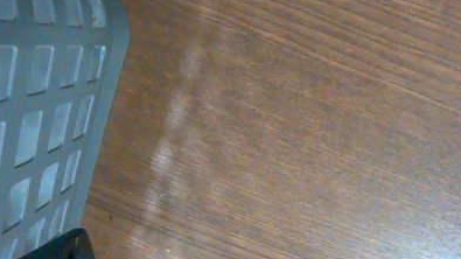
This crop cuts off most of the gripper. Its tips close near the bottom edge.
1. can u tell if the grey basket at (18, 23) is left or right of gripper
left
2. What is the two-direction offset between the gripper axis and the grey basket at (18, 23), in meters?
left: 0.106, up: 0.038
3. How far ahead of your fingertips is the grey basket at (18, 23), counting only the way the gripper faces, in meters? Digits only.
0.082
